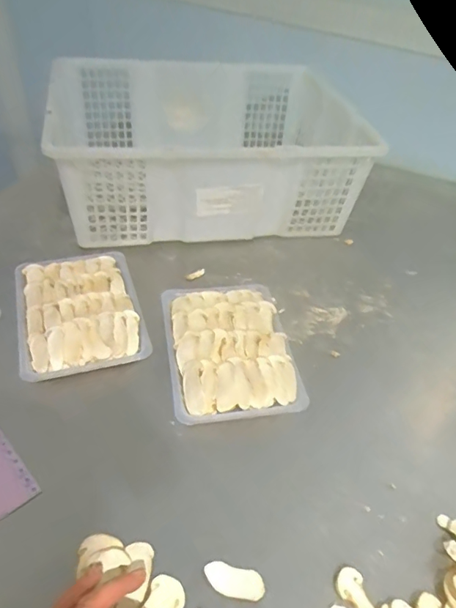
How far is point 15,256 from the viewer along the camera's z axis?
742 millimetres

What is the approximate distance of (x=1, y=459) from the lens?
0.470m

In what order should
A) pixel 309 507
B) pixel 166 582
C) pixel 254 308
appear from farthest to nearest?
pixel 254 308, pixel 309 507, pixel 166 582

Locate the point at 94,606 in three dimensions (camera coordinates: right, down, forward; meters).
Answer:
(-0.097, 0.218, 0.350)

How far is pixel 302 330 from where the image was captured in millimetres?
636

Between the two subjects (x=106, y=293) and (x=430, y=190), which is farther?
(x=430, y=190)

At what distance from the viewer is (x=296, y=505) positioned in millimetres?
462

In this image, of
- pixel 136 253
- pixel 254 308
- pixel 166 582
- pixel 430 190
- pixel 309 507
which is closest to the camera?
pixel 166 582

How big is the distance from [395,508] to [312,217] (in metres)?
0.430

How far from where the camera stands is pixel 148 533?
434mm

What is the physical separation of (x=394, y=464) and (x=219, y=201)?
1.336ft

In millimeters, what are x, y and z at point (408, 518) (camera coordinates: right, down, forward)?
(174, 207, 467)

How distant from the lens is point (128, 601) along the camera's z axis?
1.273ft

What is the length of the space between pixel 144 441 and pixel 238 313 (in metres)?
0.200

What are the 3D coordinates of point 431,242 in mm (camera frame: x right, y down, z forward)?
(333, -100, 793)

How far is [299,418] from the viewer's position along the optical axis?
52.0cm

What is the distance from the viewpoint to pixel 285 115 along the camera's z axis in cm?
91.6

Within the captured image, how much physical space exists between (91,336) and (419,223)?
1.880 ft

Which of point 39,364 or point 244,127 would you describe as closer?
point 39,364

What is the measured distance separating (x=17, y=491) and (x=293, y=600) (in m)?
0.266

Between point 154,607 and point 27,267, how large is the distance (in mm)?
433

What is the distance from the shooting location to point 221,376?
537 millimetres
